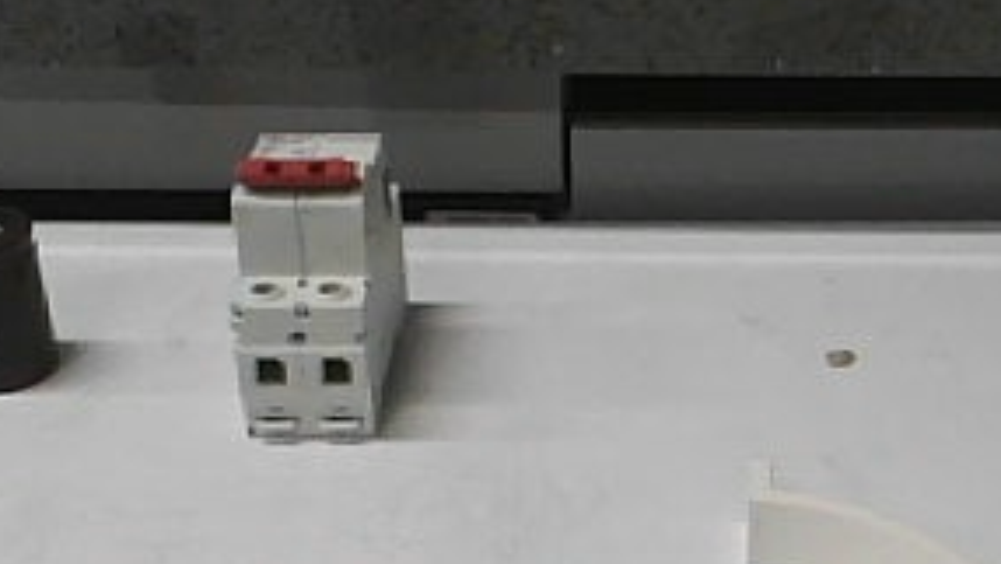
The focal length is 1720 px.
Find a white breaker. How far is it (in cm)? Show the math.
Location: (316, 201)
Endpoints: (318, 134), (318, 436)
Apparent size = 436 - 134 = 302 px
True size: about 8.2 cm
Depth = focal length * true size / apparent size = 1720 * 8.2 / 302 = 46.7 cm
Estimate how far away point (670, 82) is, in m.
0.58
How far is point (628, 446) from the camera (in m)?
0.47
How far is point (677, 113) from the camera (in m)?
0.57
